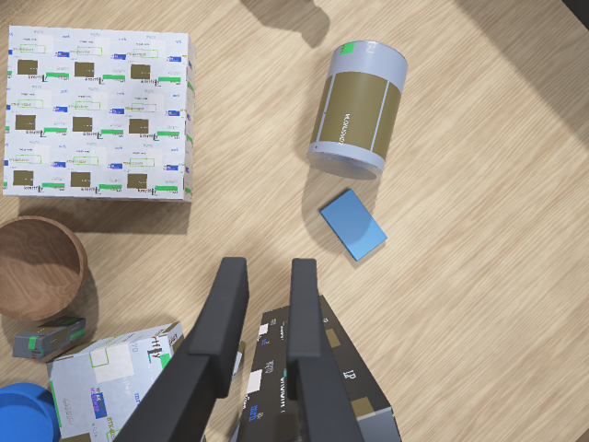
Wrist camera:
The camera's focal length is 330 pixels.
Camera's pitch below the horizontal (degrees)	87
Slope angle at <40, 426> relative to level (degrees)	0
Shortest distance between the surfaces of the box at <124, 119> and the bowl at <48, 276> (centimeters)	2.2
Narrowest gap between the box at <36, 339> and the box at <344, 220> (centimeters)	26.5
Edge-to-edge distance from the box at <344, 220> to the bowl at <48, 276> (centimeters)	22.7
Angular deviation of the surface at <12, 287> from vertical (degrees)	32
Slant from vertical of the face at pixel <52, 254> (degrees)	90
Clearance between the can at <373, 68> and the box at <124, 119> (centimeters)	11.7
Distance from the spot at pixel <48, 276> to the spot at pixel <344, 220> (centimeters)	30.6
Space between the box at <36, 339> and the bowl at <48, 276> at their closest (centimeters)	0.7
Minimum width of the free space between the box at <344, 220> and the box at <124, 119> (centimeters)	13.5
